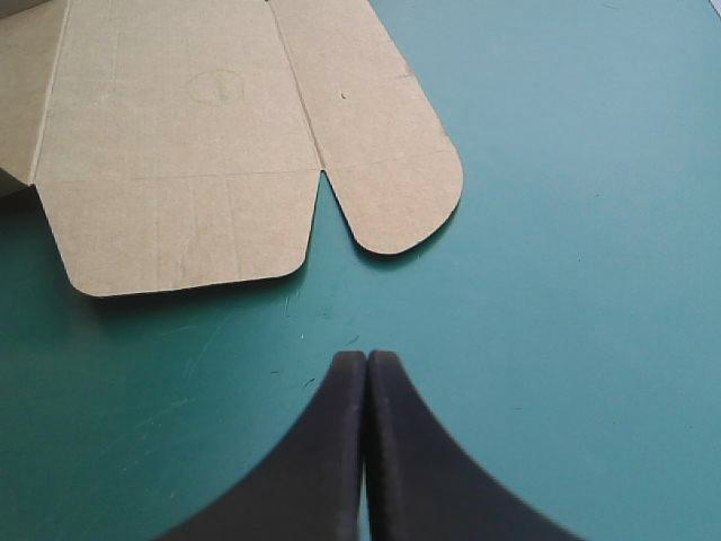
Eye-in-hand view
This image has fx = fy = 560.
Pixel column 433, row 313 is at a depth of 314 millimetres.
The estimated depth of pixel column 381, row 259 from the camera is 341 millimetres.
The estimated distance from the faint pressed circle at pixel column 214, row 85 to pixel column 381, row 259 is 220 millimetres.
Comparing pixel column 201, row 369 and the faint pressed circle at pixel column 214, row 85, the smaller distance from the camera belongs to pixel column 201, row 369.
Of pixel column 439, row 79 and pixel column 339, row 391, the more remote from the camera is pixel column 439, row 79.
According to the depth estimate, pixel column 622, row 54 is 512 millimetres from the camera.
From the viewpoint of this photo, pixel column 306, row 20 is 540 millimetres away.
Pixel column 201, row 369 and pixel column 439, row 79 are 318 millimetres apart.
